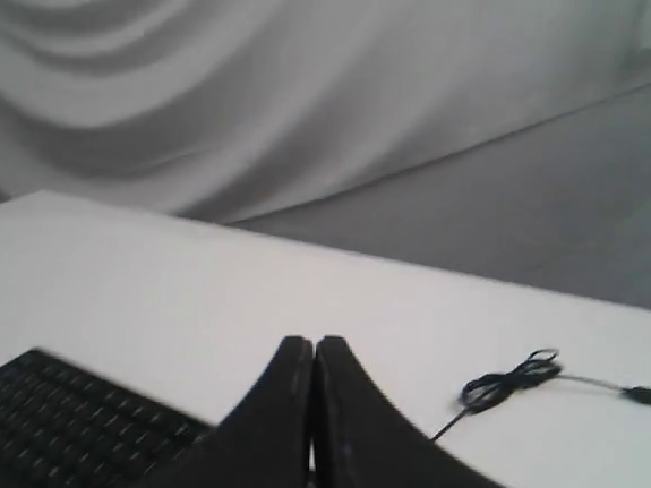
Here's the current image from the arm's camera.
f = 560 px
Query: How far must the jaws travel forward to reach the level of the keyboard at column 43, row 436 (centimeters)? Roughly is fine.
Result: About 26cm
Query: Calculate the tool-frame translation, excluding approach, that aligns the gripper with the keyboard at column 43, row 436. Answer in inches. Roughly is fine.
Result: 8in left and 8in down
